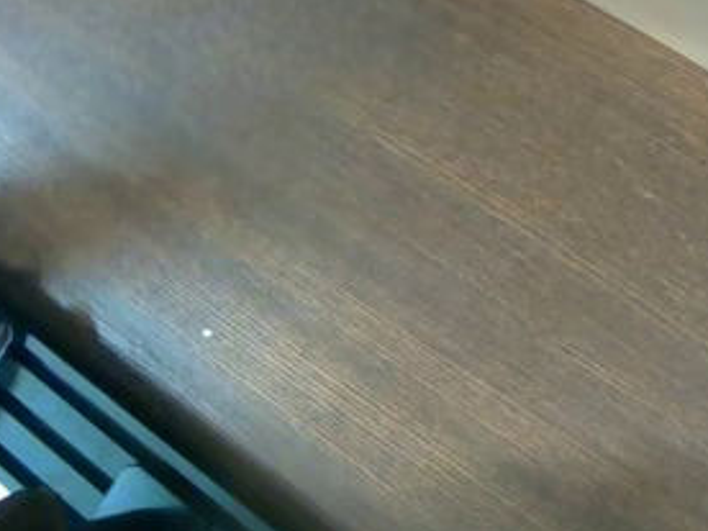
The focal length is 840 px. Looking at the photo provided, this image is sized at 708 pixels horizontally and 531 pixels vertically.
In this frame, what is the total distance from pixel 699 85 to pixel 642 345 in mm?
106

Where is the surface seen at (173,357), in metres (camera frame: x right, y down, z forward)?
(-0.078, 0.040, 0.385)

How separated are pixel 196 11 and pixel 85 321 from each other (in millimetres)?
155

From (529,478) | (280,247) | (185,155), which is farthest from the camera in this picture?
(185,155)

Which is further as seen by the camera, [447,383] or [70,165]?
[70,165]

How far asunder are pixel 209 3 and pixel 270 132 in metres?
0.07

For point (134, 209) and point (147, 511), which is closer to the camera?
point (147, 511)

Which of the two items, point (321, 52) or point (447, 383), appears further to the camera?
point (321, 52)

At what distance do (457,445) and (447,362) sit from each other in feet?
0.11

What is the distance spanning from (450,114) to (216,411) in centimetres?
16.3

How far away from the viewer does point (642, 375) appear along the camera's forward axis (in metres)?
0.31

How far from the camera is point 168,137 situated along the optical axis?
15.85 inches

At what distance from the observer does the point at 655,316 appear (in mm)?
311

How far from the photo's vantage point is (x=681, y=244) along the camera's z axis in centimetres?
31.0

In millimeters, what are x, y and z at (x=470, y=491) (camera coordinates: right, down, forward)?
(47, 89, 329)

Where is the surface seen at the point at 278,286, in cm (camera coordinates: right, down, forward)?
(-3.1, 0.9, 37.1)

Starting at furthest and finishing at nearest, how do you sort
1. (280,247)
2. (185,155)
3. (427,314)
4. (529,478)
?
(185,155)
(280,247)
(427,314)
(529,478)

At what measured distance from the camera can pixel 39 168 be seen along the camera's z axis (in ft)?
1.40

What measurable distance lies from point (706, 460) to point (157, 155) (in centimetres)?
27.5

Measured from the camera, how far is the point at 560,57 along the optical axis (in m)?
0.34

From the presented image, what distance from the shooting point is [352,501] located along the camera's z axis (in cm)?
34.6

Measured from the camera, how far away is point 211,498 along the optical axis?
0.35 meters

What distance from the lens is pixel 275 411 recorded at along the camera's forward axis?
36.4cm
